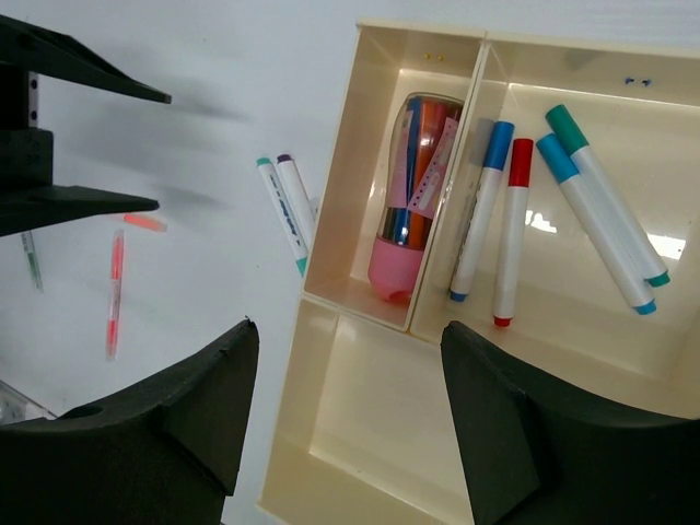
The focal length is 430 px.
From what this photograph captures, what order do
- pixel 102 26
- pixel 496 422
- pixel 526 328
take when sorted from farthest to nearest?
pixel 102 26
pixel 526 328
pixel 496 422

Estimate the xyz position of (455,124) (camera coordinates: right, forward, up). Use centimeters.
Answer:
(5.8, 25.5, 8.5)

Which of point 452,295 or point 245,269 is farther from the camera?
point 245,269

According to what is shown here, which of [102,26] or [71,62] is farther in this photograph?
[102,26]

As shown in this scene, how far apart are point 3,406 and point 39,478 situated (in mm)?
728

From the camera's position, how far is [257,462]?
0.414m

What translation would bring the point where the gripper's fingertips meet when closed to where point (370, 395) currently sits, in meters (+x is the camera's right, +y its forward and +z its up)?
(0.012, 0.194, -0.080)

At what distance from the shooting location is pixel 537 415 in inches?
2.91

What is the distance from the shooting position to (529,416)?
76 mm

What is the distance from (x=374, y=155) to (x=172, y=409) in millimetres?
258

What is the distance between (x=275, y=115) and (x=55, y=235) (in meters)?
0.347

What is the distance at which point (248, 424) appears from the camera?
0.413 m

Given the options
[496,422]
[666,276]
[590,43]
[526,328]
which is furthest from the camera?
[526,328]

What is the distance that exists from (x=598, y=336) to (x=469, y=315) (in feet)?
0.265

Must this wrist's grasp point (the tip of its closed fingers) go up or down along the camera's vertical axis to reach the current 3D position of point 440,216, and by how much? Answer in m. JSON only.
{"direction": "up", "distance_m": 0.050}

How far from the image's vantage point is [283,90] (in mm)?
352

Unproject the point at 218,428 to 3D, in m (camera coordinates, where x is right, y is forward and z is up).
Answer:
(-0.034, 0.105, -0.039)

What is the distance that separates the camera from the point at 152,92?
0.914ft

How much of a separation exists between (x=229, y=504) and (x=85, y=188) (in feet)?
1.093

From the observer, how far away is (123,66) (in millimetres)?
432

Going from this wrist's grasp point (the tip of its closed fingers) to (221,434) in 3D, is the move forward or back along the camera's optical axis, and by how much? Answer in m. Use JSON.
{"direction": "back", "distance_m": 0.042}

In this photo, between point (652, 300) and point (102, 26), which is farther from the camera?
point (102, 26)

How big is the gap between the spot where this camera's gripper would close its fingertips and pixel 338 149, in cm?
14.4

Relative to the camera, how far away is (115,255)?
1.542 feet

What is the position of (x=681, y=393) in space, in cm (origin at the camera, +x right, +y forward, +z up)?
(18.2, 24.0, -7.1)

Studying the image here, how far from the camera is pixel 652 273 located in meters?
0.243

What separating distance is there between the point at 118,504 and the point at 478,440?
8.0 centimetres
